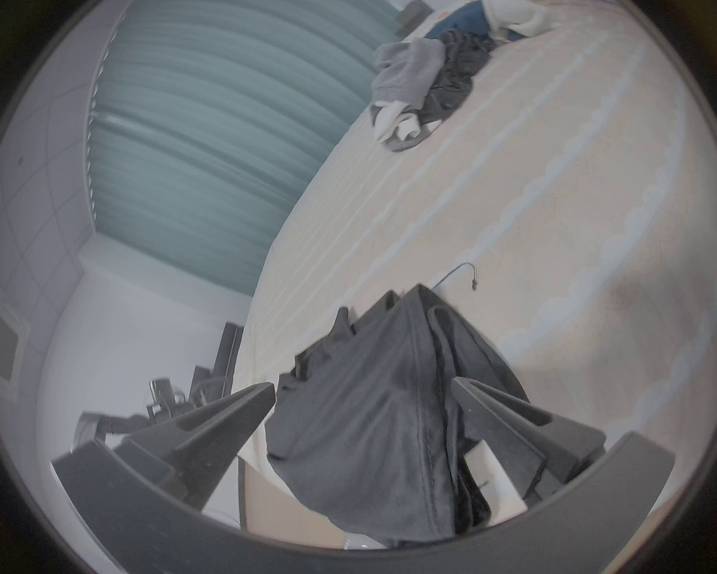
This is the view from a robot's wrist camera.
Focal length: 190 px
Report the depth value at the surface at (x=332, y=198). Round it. It's 53 cm away.
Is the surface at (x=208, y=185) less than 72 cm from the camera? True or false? False
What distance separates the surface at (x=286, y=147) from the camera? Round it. Estimated at 124 cm.
